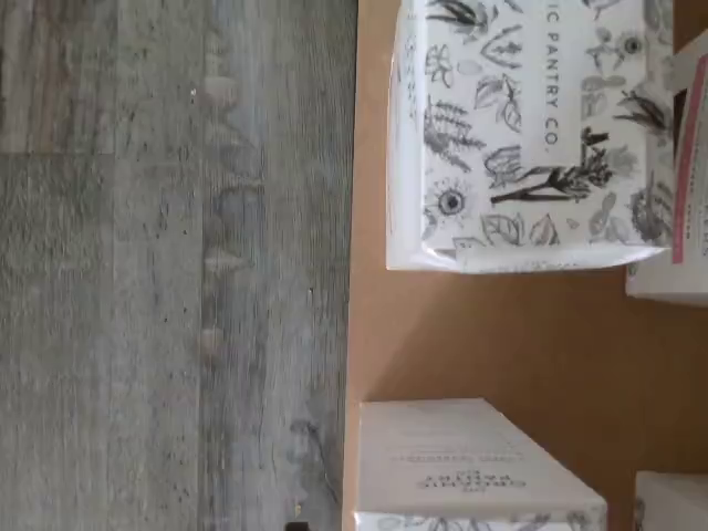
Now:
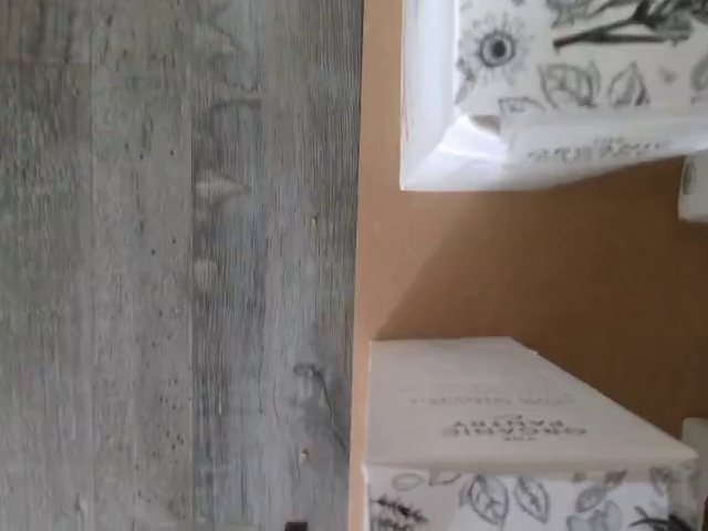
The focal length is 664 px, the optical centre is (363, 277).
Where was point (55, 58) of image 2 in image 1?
[82, 149]
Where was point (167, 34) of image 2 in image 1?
[182, 130]
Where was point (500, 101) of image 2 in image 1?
[454, 239]
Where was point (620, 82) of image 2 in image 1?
[538, 228]
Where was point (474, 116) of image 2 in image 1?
[436, 249]
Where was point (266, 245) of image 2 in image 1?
[267, 313]
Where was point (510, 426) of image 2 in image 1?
[469, 480]
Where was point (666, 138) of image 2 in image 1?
[580, 261]
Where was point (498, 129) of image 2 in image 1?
[454, 257]
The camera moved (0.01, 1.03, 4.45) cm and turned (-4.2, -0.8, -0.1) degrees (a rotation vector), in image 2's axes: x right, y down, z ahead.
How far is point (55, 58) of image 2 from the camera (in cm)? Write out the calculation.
Same point in image 1: (82, 149)
Lens distortion: small
Corrected for the turn = (82, 149) rotated by (4.2, 0.8, 0.1) degrees = (88, 98)
Shift in y = 98 - 58 = 40 px
Pixels from centre = 98 - 277 = -179 px
Depth = (focal length * move down - pixels from centre * move ahead) / shift = (664 * 1.03 - (-179) * 4.45) / 40 = (683.92 - (-796.55)) / 40 = 1480.47 / 40 = 37.0 cm
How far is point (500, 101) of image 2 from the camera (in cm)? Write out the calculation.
Same point in image 1: (454, 239)
Lens distortion: small
Corrected for the turn = (454, 239) rotated by (4.2, 0.8, 0.1) degrees = (464, 190)
Shift in y = 190 - 101 = 89 px
Pixels from centre = 190 - 277 = -87 px
Depth = (focal length * move down - pixels from centre * move ahead) / shift = (664 * 1.03 - (-87) * 4.45) / 89 = (683.92 - (-387.15)) / 89 = 1071.07 / 89 = 12.0 cm
